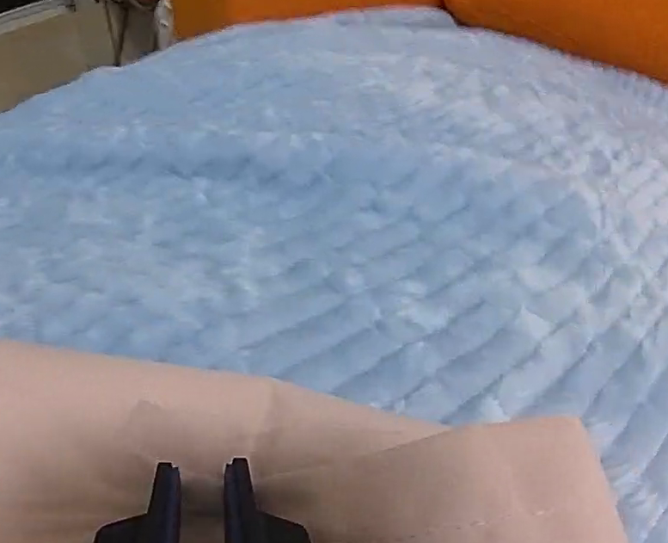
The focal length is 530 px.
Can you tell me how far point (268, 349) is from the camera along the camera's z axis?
194 mm

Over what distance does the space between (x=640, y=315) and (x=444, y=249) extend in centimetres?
10.3

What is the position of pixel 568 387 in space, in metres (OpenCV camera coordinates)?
(0.093, 0.040, 0.187)

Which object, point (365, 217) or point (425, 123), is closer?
point (365, 217)

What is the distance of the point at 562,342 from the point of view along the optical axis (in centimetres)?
20.6

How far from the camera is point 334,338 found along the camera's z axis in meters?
0.201

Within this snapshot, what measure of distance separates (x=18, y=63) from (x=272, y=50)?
1948 mm

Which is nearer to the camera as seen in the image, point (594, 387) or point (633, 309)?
point (594, 387)

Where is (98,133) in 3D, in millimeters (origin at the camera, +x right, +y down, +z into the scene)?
(-151, -96, 317)

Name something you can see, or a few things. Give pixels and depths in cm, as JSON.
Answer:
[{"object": "light blue ribbed blanket", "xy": [339, 224], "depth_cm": 26.4}]

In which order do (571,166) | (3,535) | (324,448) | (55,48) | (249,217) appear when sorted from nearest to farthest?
(3,535)
(324,448)
(249,217)
(571,166)
(55,48)

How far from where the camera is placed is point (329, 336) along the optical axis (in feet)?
0.665

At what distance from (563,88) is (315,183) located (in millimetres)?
362

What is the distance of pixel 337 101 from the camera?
39.6 cm

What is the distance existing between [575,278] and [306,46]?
0.373 meters

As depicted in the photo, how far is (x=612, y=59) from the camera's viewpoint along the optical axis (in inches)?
23.89

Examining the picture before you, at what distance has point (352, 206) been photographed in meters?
0.276

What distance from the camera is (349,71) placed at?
45.6 cm
